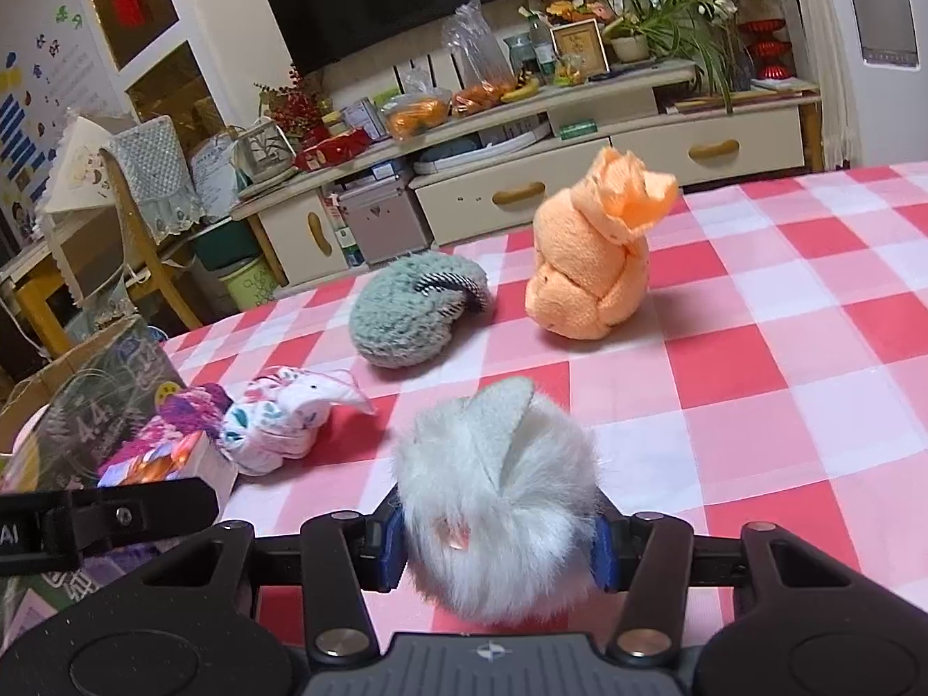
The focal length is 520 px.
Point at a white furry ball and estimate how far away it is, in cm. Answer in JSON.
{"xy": [495, 497], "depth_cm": 9.8}
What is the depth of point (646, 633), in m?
0.057
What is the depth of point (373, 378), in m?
0.327
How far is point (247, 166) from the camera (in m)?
1.394
